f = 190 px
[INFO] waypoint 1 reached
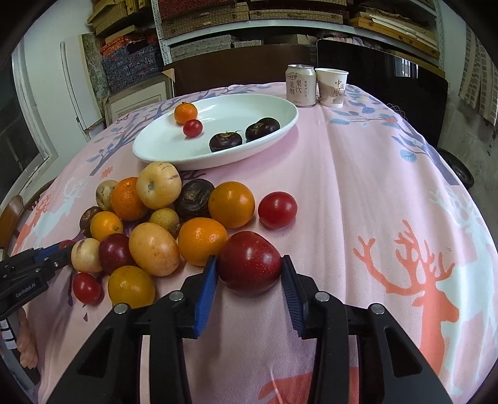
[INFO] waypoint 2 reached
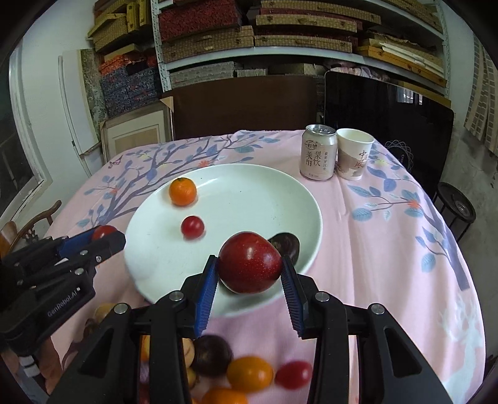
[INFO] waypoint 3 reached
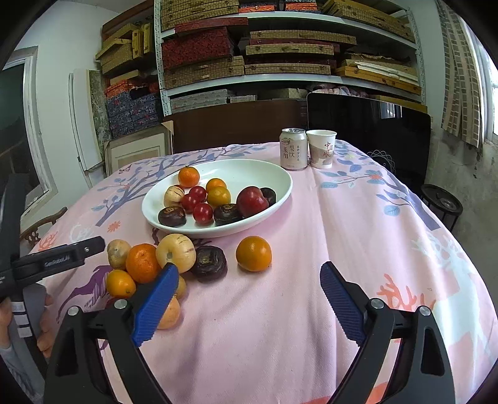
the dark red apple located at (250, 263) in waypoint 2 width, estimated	3.9 centimetres
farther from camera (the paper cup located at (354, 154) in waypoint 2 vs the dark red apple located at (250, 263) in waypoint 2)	the paper cup
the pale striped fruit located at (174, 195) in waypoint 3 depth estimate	28.9 centimetres
